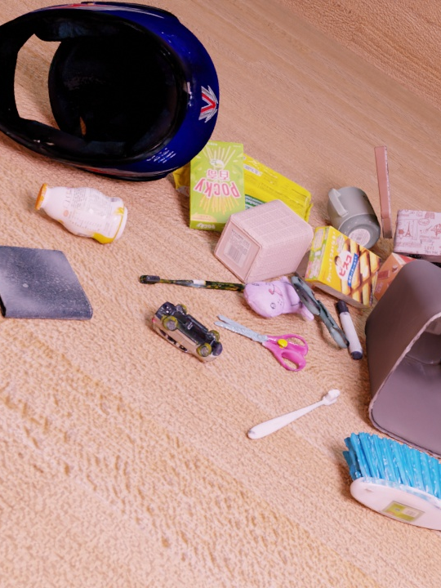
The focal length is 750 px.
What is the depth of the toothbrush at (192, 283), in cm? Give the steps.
Edges: (139, 278), (244, 287)
Actual size across the view ≈ 14.2 cm
Size in pixels = √((244 - 139)² + (287 - 278)²) = 105 px
Distance = focal length · actual size / size in pixels = 750 · 14.2 / 105 = 101.4 cm
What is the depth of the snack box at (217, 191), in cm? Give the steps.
Edges: (216, 140), (216, 231)
Actual size across the view ≈ 14.0 cm
Size in pixels = 231 - 140 = 91 px
Distance = focal length · actual size / size in pixels = 750 · 14.0 / 91 = 115.4 cm
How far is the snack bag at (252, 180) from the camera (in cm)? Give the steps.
Edges: (189, 207), (310, 194)
Actual size across the view ≈ 20.6 cm
Size in pixels = √((310 - 189)² + (207 - 194)²) = 122 px
Distance = focal length · actual size / size in pixels = 750 · 20.6 / 122 = 126.6 cm
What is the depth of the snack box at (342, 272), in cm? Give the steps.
Edges: (309, 250), (375, 282)
Actual size across the view ≈ 11.3 cm
Size in pixels = √((375 - 309)² + (282 - 250)²) = 73 px
Distance = focal length · actual size / size in pixels = 750 · 11.3 / 73 = 116.1 cm
